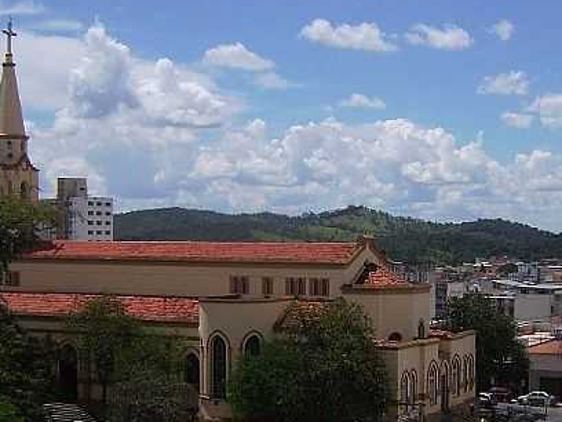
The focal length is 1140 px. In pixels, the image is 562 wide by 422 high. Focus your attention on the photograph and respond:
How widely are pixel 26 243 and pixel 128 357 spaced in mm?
8110

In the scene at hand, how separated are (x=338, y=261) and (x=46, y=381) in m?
13.3

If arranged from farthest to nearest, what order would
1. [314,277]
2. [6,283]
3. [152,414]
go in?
[6,283] → [314,277] → [152,414]

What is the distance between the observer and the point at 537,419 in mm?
57026

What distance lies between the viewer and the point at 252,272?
52125 mm

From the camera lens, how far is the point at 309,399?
4417 cm

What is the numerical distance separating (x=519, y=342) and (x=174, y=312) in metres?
29.3

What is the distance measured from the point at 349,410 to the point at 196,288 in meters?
12.1

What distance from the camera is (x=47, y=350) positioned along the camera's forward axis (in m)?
52.8

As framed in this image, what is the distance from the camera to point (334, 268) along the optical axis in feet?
163

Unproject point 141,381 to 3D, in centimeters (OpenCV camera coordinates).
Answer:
(-484, 591, 3959)

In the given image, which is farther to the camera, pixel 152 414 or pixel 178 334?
pixel 178 334

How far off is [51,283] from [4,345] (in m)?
13.1

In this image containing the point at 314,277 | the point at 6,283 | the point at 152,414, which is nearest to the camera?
the point at 152,414

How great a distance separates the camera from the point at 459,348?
52903 mm

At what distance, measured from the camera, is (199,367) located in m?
49.8

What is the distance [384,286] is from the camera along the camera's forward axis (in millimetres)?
49294

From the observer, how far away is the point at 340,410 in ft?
147

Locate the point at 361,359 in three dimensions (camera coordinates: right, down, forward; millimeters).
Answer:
(3189, 5876, 44748)

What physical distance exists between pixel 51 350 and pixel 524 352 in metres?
30.3

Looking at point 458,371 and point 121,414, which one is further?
point 458,371

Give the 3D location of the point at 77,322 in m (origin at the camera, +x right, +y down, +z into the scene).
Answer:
(-9.14, 5.02, 51.87)

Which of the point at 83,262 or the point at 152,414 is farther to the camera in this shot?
the point at 83,262
